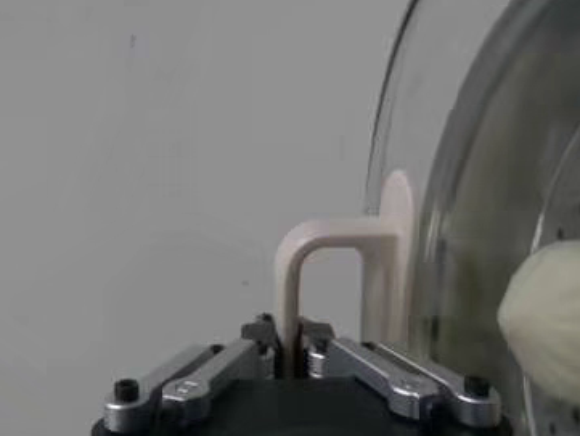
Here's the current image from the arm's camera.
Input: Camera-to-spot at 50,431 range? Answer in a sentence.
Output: In this image, the depth of the spot at 50,431 is roughly 21.1 in.
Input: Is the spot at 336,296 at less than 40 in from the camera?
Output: yes
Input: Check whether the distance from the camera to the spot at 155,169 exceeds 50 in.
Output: no
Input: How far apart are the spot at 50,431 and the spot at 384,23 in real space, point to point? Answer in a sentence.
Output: Measured in 3D, the distance from the spot at 50,431 to the spot at 384,23 is 21.2 in.
